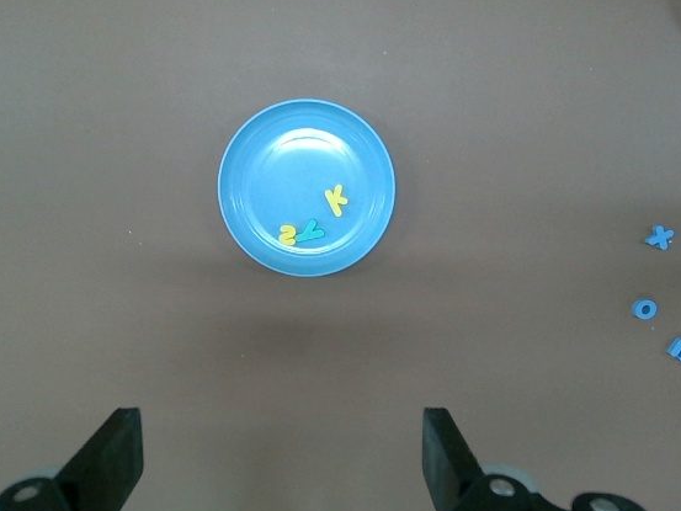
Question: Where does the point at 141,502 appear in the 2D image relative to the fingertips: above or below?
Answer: below

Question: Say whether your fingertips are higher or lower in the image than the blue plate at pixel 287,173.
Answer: lower

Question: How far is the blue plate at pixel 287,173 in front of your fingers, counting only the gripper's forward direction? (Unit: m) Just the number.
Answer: 0.39

